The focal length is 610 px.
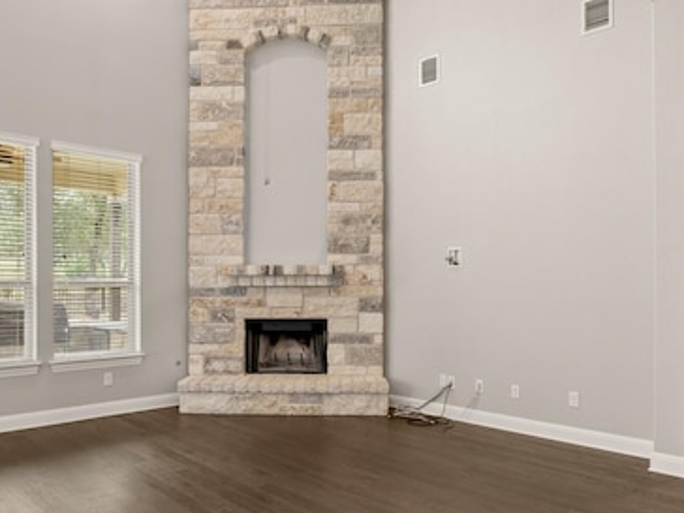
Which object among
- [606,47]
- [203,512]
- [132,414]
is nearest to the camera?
[203,512]

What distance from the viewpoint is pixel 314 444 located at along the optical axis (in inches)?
181

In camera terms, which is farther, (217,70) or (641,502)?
(217,70)

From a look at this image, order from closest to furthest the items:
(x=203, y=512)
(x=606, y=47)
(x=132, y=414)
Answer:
(x=203, y=512) < (x=606, y=47) < (x=132, y=414)

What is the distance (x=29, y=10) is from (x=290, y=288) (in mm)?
3358

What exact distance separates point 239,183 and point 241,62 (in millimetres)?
1214

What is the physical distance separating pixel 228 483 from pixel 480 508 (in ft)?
4.93

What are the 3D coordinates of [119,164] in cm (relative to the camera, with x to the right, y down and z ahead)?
(-213, -87, 574)

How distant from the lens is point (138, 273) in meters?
5.79

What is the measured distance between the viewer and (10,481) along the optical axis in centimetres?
365

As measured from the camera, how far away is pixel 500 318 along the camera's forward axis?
523cm

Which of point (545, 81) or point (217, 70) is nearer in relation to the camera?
point (545, 81)

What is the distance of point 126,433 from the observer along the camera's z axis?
4.88 metres

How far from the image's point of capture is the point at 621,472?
4.04m

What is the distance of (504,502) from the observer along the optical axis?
347 cm

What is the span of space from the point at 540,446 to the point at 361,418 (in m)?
1.59

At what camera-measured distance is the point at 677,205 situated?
412 cm

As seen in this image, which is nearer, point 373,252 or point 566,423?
point 566,423

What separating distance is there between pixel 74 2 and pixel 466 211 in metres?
3.98

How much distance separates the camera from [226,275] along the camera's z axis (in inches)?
236

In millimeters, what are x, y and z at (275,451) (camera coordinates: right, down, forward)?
(-496, 1437, 4388)

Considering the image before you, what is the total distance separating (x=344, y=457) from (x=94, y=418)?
8.28 feet

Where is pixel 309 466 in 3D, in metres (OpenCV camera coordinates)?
(-0.23, 1.42, 4.05)
